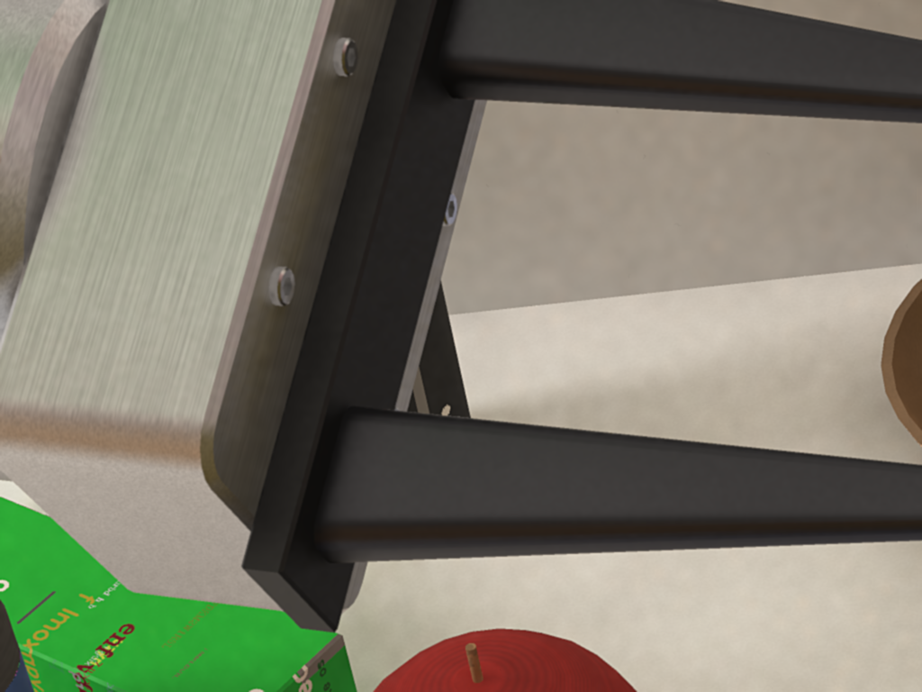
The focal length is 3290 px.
Input: Looking at this photo, what's the depth of point 565,255?
Output: 1.005 meters
Input: How far away from the viewer does point 636,168 sit?
Output: 0.985 meters
Input: Would you say point 496,113 is behind point 432,233, depth-wise, from the camera's view? Write 1 for yes and 0 for no.
Output: 1
Input: If I'm looking through this camera, how far away is point 64,590?
Output: 0.883 meters
Input: Tell me the distance between the camera and point 461,239.
Output: 1.004 meters
